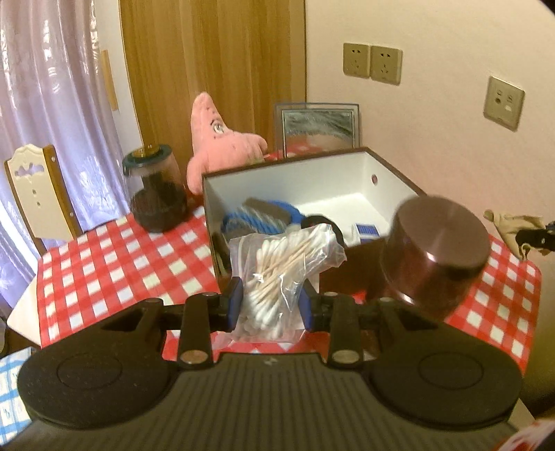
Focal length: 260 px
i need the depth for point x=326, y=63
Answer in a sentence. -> It's 634 mm away.
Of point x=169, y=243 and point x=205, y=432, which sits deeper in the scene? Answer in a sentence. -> Point x=169, y=243 is more distant.
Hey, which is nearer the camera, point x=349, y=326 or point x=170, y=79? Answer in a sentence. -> It looks like point x=349, y=326 is nearer.
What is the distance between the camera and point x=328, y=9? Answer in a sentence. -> It's about 525 mm away.
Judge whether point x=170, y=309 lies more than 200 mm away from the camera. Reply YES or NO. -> NO
